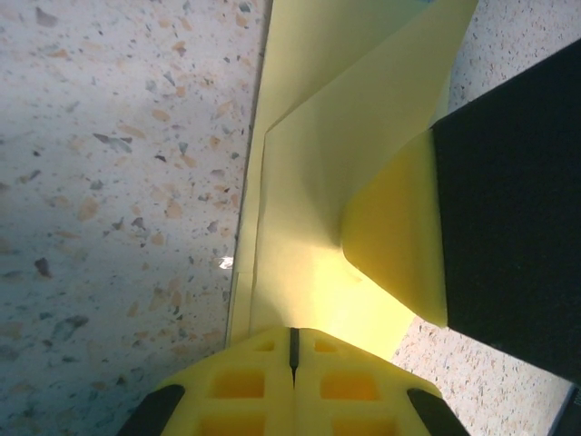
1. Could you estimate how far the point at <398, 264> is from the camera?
2.8 inches.
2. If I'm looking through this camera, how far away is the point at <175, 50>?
2.9 inches.
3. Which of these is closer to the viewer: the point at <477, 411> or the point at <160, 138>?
The point at <160, 138>.
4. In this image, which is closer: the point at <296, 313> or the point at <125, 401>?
The point at <125, 401>.
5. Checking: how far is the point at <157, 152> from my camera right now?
2.9 inches.
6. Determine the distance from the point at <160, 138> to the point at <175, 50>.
0.8 inches.
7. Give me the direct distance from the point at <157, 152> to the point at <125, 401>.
2.0 inches.
